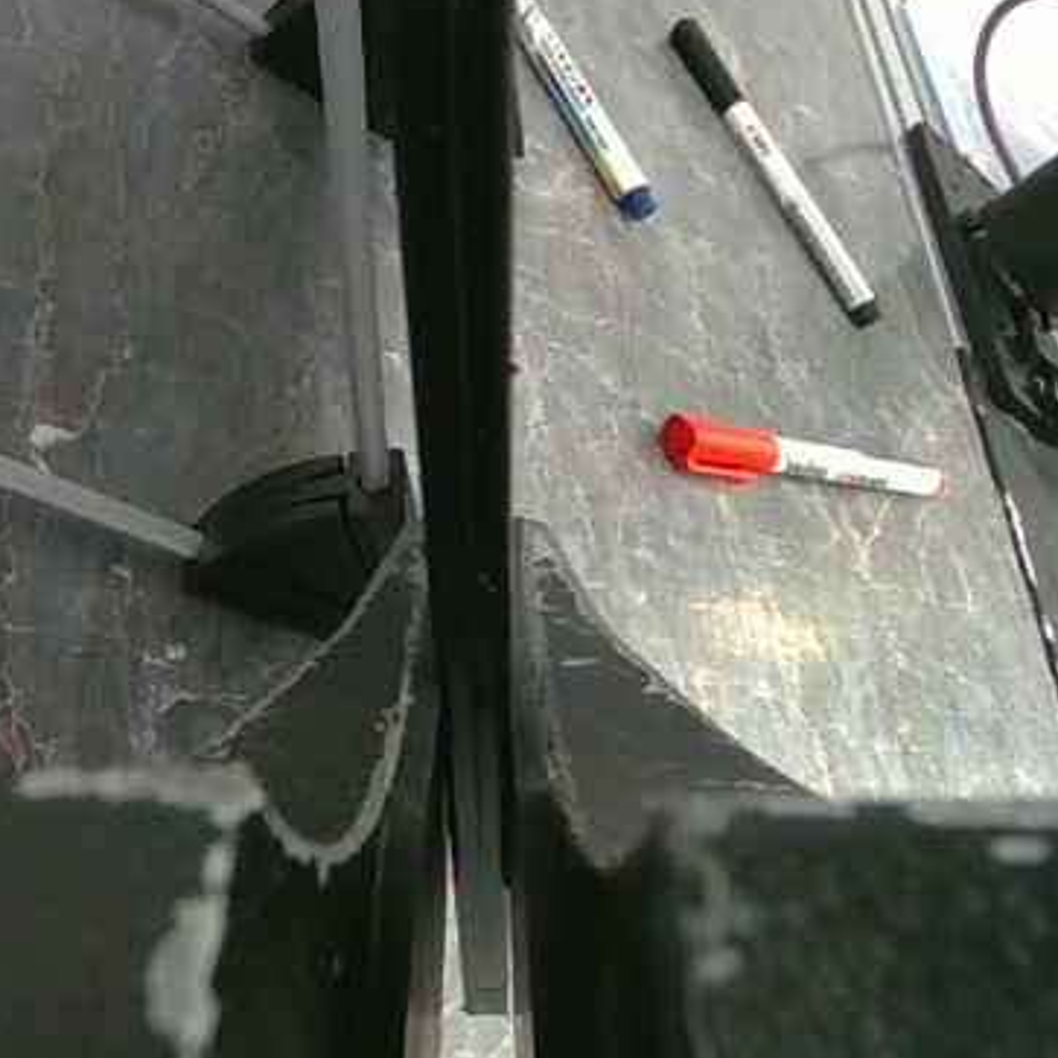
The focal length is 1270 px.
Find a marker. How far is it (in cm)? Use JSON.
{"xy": [689, 39], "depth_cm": 49.8}
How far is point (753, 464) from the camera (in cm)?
34.8
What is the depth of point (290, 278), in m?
0.27
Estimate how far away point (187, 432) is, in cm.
23.2
